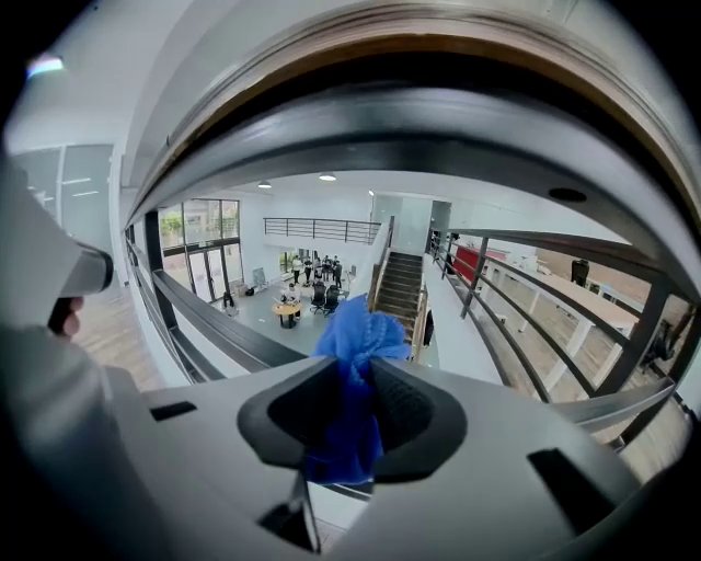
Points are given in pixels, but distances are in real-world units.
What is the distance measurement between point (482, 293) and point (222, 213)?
878.5 cm

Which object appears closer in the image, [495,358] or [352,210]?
[495,358]

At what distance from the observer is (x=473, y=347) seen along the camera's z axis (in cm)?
110.2

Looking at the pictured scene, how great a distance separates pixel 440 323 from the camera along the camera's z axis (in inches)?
76.51

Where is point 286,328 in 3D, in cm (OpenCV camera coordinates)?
(-232.0, 186.2, 538.2)

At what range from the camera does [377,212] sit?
7.385m

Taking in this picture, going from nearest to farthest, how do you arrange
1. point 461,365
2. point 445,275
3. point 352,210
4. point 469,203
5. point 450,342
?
point 461,365 → point 450,342 → point 445,275 → point 469,203 → point 352,210

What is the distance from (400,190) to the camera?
17.623ft

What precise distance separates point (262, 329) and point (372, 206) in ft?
21.969

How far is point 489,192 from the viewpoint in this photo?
4.241 metres

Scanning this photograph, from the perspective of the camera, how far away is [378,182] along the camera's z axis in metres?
5.477

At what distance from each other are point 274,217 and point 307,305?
4.735m

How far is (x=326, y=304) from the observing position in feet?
21.535

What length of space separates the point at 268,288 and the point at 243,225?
3.449 meters

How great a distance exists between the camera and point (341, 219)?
22.191 feet

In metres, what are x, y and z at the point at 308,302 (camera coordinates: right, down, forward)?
(-1.991, 1.254, 7.169)

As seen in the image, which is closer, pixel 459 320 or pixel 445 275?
pixel 459 320
